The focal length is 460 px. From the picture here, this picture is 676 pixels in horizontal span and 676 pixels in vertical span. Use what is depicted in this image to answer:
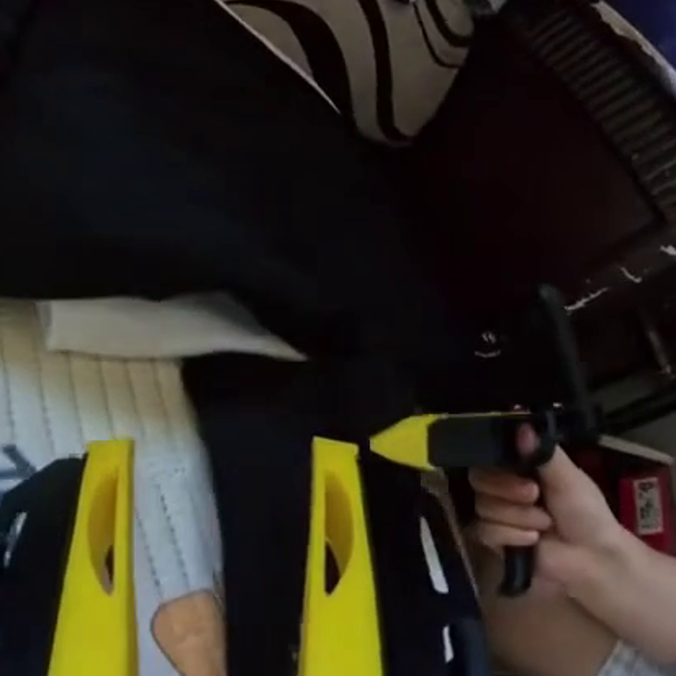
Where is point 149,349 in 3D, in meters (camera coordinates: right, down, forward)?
(-0.076, 0.003, 0.177)

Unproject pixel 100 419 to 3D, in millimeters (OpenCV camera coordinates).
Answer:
(-89, 29, 155)

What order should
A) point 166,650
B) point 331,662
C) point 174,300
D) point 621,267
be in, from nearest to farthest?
1. point 331,662
2. point 166,650
3. point 174,300
4. point 621,267

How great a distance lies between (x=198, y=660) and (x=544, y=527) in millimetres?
201

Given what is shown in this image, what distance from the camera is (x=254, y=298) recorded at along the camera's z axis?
0.180 meters

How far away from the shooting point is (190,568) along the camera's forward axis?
150 mm

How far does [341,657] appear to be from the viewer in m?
0.062

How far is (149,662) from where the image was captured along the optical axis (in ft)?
0.389

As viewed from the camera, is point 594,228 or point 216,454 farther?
point 594,228

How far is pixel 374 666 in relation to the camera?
0.201 feet

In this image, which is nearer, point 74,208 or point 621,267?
point 74,208

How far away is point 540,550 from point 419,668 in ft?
0.712

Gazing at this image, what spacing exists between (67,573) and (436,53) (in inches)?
20.96

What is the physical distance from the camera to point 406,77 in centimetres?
44.6

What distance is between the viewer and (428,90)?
0.477m

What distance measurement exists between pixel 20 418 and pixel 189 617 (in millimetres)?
96

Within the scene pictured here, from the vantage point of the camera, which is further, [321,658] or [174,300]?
[174,300]

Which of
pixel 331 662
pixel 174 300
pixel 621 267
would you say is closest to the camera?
pixel 331 662

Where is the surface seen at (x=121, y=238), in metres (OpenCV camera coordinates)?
(-0.068, -0.035, 0.139)

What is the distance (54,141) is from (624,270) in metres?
0.433

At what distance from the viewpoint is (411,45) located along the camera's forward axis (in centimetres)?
41.6

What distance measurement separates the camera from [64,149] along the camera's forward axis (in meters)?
0.130

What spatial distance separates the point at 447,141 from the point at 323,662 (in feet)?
1.733
